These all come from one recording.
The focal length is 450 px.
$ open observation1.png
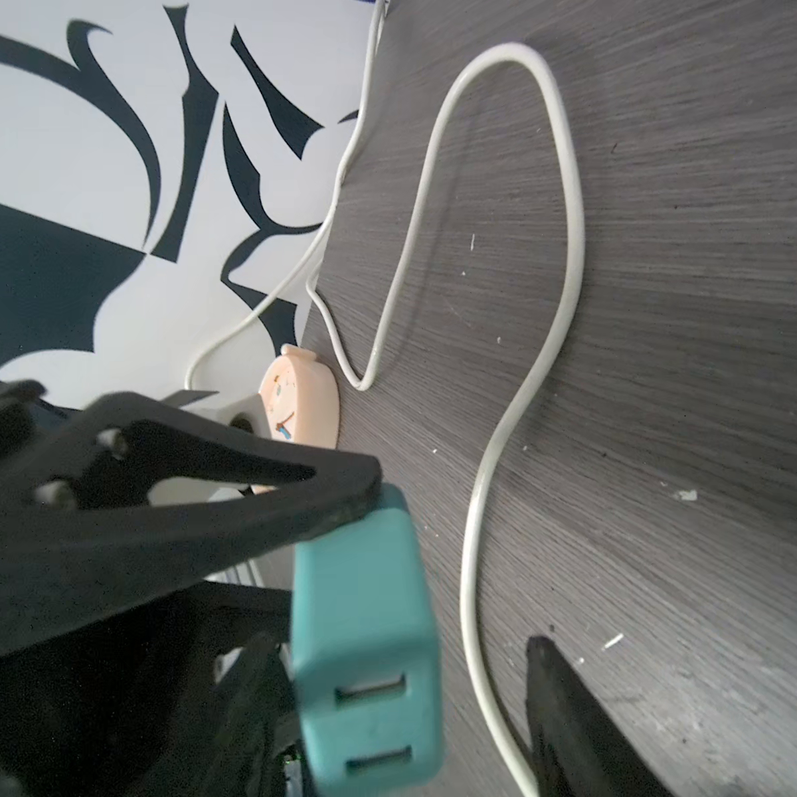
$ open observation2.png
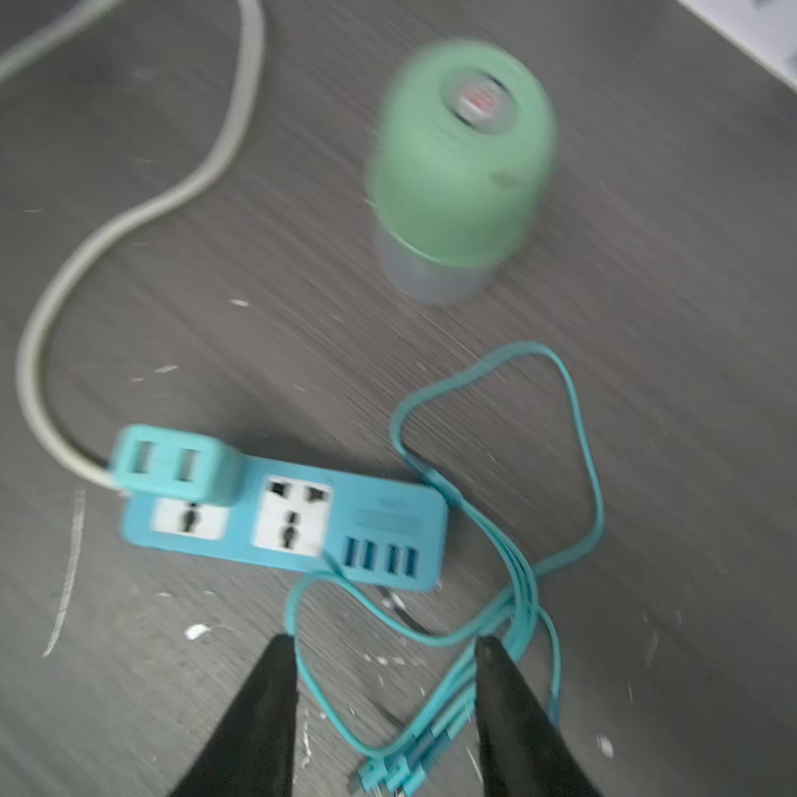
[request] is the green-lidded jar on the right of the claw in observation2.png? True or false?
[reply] True.
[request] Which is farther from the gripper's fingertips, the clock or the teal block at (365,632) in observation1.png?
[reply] clock
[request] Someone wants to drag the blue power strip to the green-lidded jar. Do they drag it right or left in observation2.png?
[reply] right
